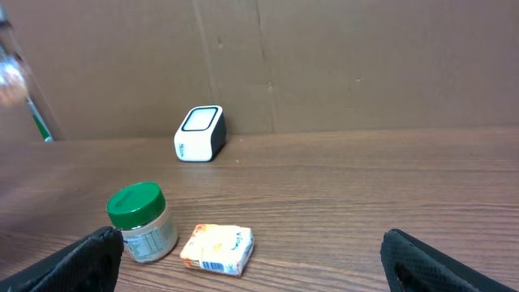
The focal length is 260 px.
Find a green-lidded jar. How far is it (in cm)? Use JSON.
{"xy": [138, 210], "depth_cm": 30.4}
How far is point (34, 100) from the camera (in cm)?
90.2
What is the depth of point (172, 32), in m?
0.624
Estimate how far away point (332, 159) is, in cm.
50.2
